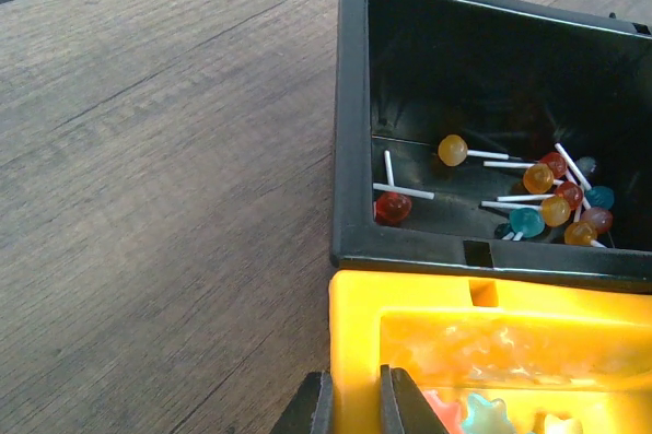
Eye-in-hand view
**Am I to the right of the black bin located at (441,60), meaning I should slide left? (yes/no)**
no

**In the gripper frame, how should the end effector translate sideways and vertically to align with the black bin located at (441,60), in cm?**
3.5 cm right, 6.4 cm up

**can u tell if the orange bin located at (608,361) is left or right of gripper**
right

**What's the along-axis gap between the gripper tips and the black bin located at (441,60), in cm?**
12.1 cm

